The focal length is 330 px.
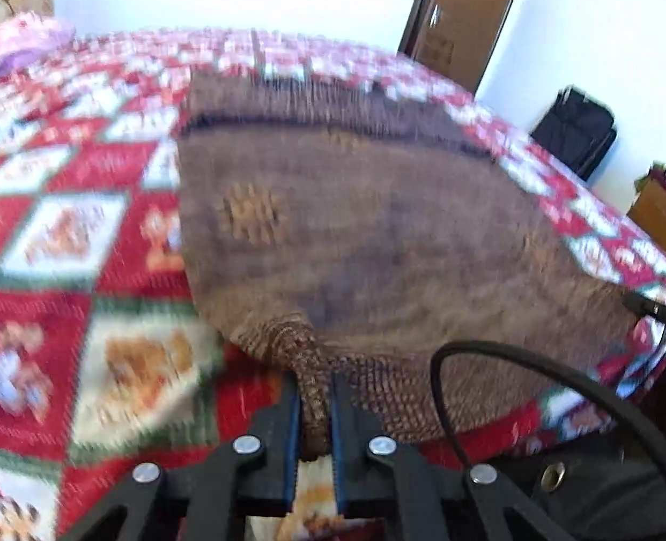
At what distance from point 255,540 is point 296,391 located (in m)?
0.075

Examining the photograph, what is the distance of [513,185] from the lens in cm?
38.5

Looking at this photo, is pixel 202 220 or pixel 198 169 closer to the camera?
pixel 202 220

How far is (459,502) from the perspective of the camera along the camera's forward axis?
5.7 centimetres

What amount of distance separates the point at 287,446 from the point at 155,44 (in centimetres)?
100.5

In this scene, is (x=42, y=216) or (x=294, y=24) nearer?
(x=42, y=216)

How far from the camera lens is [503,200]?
34.0 centimetres

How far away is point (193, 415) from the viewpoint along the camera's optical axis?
0.128 meters

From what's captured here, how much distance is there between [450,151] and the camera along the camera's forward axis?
1.285 ft

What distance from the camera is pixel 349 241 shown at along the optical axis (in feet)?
0.729

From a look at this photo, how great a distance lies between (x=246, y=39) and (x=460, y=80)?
222.1cm

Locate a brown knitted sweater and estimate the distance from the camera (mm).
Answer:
[377, 232], 235 mm

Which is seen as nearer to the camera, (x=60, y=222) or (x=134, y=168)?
(x=60, y=222)

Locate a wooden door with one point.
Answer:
(463,2)

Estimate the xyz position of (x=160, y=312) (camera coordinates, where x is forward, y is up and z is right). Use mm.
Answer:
(159, -21, -93)

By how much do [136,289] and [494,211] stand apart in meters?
0.327

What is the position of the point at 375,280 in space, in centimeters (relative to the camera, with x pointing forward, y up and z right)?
(20.7, -0.6, 2.7)

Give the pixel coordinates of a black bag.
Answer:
(575,130)

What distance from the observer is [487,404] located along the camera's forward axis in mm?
162

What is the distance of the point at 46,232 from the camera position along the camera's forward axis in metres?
0.157
